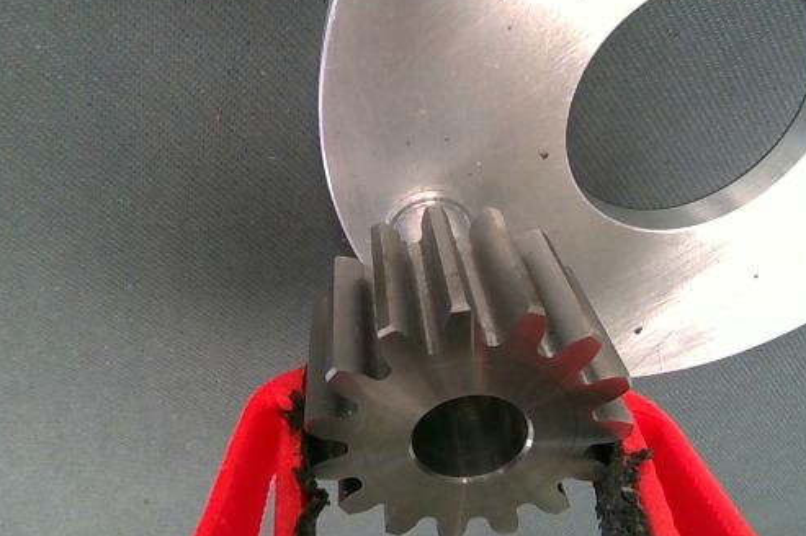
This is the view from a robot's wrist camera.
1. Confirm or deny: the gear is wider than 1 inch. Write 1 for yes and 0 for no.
1
